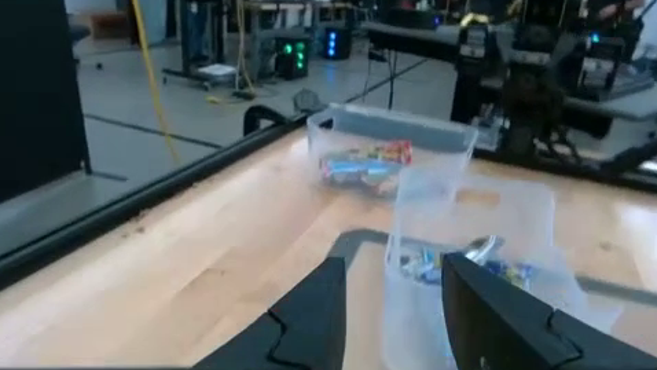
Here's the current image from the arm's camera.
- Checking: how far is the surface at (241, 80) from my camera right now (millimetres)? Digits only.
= 4624
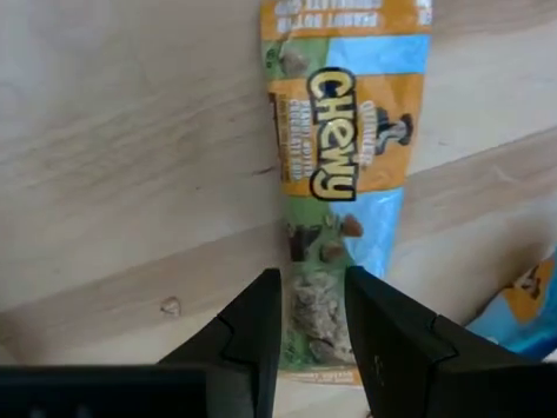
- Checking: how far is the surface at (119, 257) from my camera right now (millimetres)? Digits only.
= 120
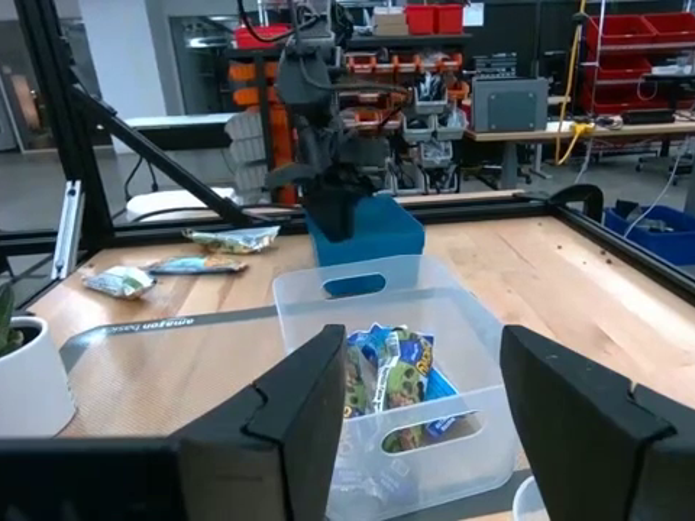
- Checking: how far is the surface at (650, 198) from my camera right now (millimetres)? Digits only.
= 2965
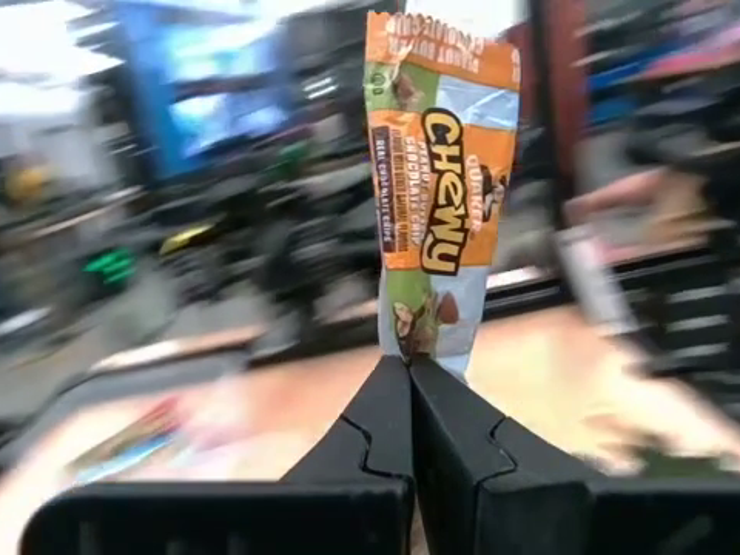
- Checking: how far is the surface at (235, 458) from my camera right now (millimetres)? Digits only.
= 520
